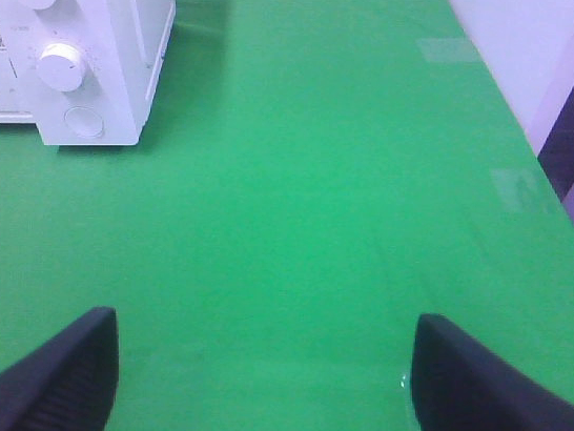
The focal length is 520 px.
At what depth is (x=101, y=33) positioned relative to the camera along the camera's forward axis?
0.420 m

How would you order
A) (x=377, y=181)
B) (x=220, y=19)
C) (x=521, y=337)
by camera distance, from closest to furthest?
(x=521, y=337), (x=377, y=181), (x=220, y=19)

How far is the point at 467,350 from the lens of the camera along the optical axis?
0.335 ft

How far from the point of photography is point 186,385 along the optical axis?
360mm

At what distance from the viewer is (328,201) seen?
0.478 m

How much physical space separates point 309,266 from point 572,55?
0.325 m

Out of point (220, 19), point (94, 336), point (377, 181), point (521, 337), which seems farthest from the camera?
point (220, 19)

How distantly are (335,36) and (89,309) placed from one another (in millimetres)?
456

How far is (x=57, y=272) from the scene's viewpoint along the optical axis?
1.380 feet

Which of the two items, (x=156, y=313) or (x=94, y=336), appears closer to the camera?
(x=94, y=336)

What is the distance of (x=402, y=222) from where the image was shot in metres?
0.462

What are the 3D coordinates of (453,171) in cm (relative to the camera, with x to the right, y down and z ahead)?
(15.8, -4.2, 50.6)

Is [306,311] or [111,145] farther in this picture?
[111,145]

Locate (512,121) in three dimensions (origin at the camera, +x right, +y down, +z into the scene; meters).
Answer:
(0.236, -0.099, 0.561)

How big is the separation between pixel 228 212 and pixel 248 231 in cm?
2.9

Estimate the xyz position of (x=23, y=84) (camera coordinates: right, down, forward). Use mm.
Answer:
(-227, -113, 449)

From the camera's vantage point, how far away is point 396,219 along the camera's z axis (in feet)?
1.526

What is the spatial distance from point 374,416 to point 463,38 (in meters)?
0.506

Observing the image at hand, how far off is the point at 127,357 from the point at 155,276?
0.227 feet

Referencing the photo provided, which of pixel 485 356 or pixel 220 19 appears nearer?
pixel 485 356

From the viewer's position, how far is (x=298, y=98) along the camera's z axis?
1.911 ft

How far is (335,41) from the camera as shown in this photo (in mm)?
662

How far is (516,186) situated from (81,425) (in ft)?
1.557
